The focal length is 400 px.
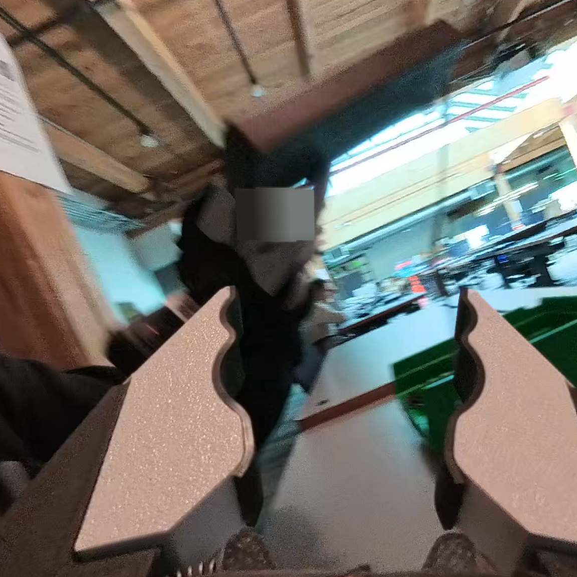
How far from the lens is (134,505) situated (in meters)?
0.066

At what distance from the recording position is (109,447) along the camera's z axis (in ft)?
0.255

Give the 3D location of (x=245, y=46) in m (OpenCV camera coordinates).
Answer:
(-0.337, -2.196, 4.040)

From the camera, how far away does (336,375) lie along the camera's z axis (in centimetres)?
122.7

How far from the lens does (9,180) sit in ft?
3.161

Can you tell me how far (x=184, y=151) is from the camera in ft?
17.644

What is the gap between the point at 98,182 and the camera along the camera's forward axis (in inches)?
207.85

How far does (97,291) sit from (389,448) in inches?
31.18

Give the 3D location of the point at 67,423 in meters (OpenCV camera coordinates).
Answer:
(-0.220, 0.141, 0.442)

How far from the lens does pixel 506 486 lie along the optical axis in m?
0.060

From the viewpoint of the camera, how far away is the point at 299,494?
1.829ft

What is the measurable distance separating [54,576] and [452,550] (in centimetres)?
5.6

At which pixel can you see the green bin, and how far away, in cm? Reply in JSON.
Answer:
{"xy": [566, 350], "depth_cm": 41.2}
